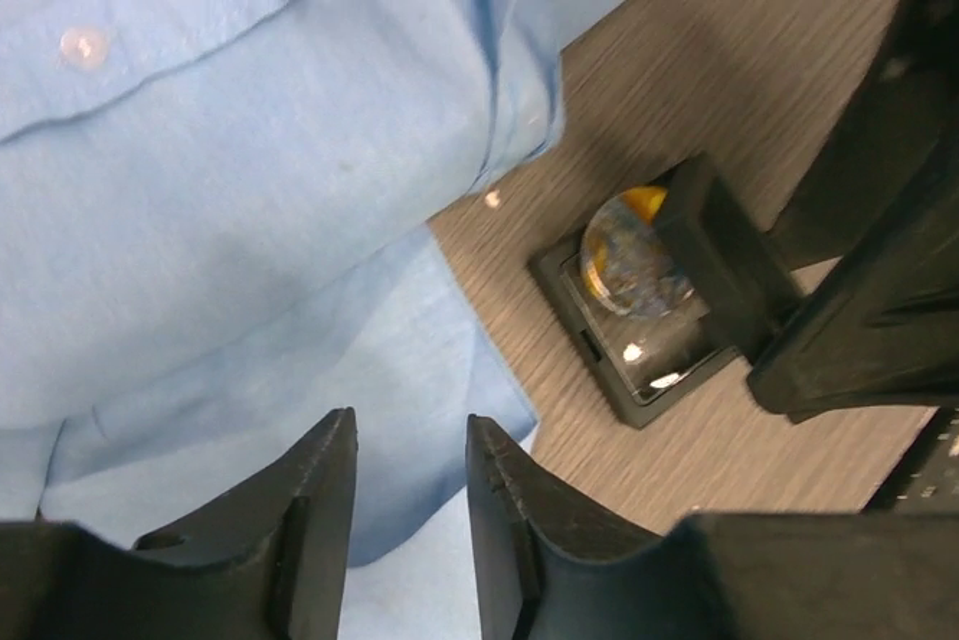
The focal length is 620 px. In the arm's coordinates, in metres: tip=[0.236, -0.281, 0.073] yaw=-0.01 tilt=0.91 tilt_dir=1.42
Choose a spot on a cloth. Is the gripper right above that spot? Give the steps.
Cloth: at (128, 180)
Going straight down, the gripper lands at: (377, 408)
Error right in the picture ≈ -0.070 m
Error up in the picture ≈ 0.061 m
Picture right, in the arm's axes = (cos(yaw), sin(yaw)) = (cos(-0.01), sin(-0.01)) = (1.000, -0.010)
Picture up, in the arm's axes = (-sin(yaw), cos(yaw)) = (0.010, 1.000)
Move = error right × picture right + error up × picture up = -0.070 × (1.000, -0.010) + 0.061 × (0.010, 1.000) = (-0.069, 0.062) m
Target = tip + move = (0.236, -0.281) + (-0.069, 0.062) = (0.167, -0.219) m
Length of the move = √((-0.069)² + 0.062²) = 0.093 m
Lined up (within 0.02 m)? 0.093 ≥ 0.02, so no
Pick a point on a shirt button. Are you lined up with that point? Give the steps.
Shirt button: at (81, 43)
Going straight down, the gripper lands at: (377, 408)
Error right in the picture ≈ -0.083 m
Error up in the picture ≈ 0.098 m
Picture right, in the arm's axes = (cos(yaw), sin(yaw)) = (cos(-0.01), sin(-0.01)) = (1.000, -0.010)
Picture up, in the arm's axes = (-sin(yaw), cos(yaw)) = (0.010, 1.000)
Move = error right × picture right + error up × picture up = -0.083 × (1.000, -0.010) + 0.098 × (0.010, 1.000) = (-0.082, 0.099) m
Target = tip + move = (0.236, -0.281) + (-0.082, 0.099) = (0.154, -0.182) m
Length of the move = √((-0.082)² + 0.099²) = 0.129 m
Lined up (within 0.02 m)? 0.129 ≥ 0.02, so no
